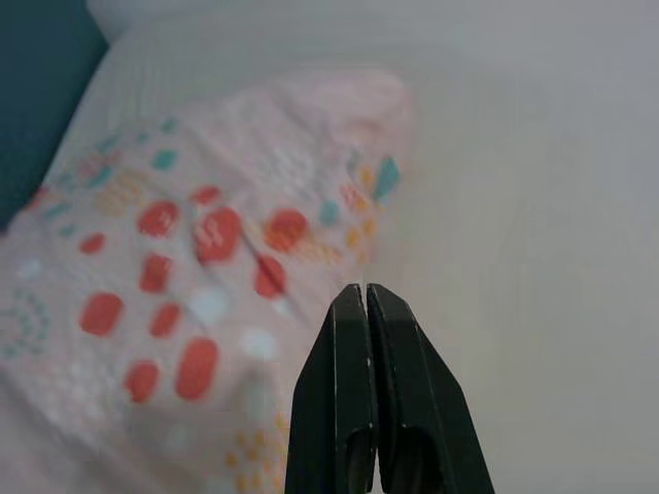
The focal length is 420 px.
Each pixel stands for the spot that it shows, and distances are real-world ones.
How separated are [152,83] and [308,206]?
18.96 inches

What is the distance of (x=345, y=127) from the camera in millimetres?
363

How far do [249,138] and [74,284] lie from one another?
0.577 feet

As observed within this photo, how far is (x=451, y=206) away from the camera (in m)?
0.404

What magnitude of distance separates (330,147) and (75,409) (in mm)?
257

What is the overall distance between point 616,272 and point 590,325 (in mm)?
57

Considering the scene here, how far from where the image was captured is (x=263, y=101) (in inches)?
14.89

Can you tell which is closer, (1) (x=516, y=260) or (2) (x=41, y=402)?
(2) (x=41, y=402)

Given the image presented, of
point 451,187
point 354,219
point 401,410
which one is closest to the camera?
point 401,410

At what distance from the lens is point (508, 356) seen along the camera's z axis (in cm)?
32.5

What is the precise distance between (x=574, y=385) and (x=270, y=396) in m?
0.227

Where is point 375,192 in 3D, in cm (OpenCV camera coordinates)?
(4.5, -4.5, 37.8)

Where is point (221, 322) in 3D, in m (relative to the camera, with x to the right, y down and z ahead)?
(-0.068, 0.052, 0.272)

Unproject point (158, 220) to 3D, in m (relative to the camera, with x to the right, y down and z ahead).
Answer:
(-0.128, -0.017, 0.316)

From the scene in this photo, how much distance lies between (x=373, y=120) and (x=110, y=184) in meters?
0.237

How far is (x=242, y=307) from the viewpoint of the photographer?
0.278 m

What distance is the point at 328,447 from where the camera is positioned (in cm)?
6.5

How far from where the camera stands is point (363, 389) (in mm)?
72

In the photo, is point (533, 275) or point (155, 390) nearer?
point (155, 390)

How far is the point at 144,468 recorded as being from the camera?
0.233m

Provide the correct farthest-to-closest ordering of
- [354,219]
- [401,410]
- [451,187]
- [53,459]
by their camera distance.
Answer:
[451,187] → [354,219] → [53,459] → [401,410]

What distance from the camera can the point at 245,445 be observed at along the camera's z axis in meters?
0.249

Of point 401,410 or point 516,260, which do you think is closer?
point 401,410
